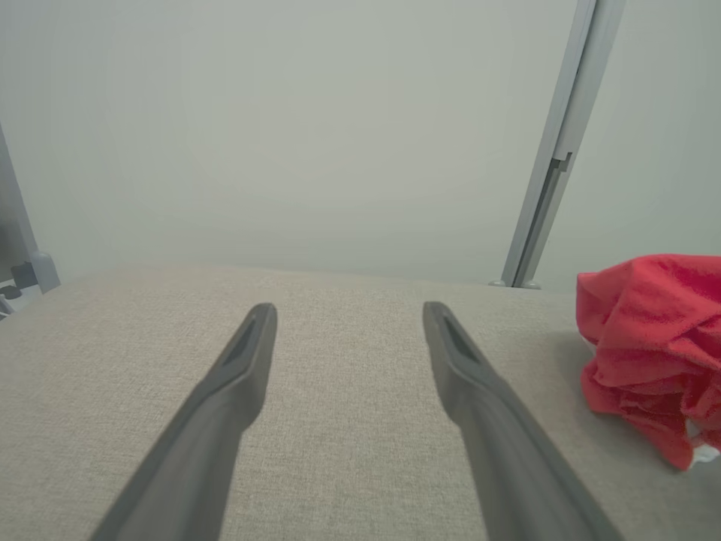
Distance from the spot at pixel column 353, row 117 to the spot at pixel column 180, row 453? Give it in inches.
25 in
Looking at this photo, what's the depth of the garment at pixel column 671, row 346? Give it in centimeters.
19 cm
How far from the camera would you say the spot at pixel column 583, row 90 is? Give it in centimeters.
62 cm
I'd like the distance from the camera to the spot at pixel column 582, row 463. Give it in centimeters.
22 cm
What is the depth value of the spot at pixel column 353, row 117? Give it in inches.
25 in
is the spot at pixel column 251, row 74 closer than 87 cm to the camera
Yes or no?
Yes
